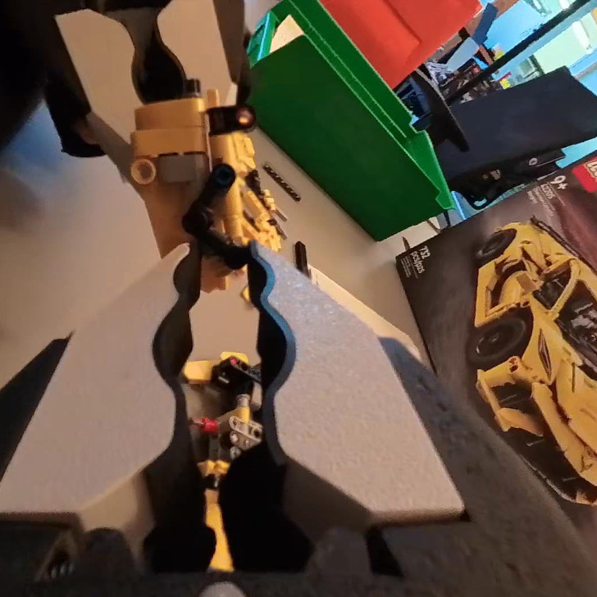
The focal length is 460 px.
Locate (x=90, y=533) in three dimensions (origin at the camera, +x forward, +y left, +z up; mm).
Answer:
(57, 28, -31)

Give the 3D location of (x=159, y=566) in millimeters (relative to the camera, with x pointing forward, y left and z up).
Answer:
(185, 60, -113)

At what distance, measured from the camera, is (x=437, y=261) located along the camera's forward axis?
0.62m

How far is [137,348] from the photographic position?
0.288 feet

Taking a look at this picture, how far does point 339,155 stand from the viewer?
54.9cm

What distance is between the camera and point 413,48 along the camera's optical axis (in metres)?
1.02

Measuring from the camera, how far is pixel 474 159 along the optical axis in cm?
133.0

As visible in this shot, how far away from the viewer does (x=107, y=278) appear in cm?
24.7

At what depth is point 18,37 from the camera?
0.26 m

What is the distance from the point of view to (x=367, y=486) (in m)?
0.07

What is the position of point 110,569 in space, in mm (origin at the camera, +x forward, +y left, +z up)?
(53, 24, -33)

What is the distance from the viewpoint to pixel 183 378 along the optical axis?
0.842 feet
